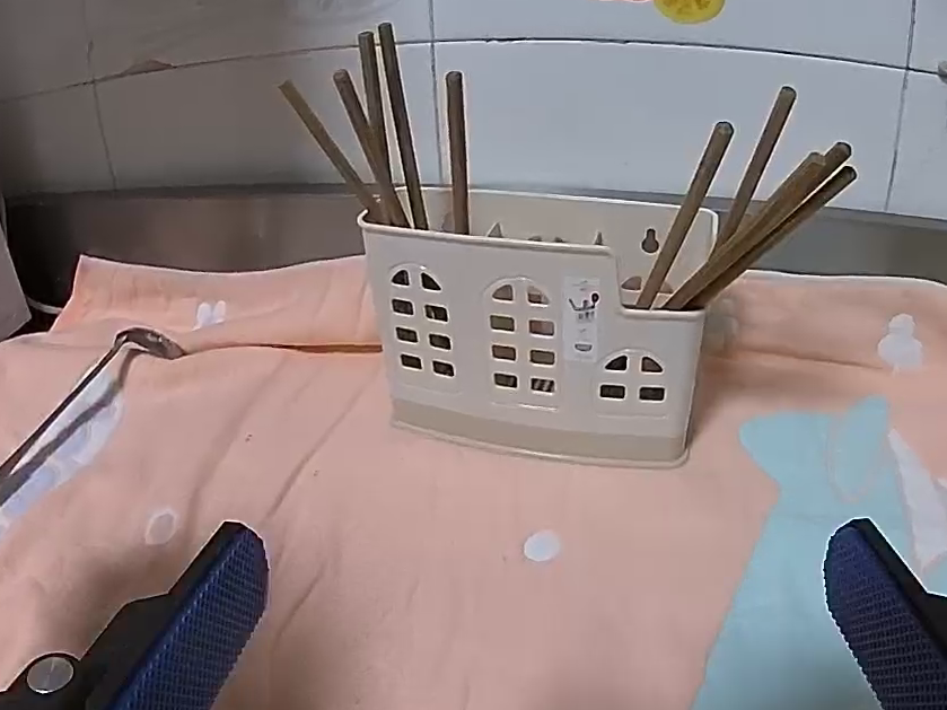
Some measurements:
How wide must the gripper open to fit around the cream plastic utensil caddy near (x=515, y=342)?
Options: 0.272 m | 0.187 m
0.187 m

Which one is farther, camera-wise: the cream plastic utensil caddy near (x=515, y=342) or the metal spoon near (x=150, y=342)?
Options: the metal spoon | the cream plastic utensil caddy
the metal spoon

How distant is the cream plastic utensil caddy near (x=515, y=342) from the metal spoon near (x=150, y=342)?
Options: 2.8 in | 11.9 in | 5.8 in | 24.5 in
11.9 in

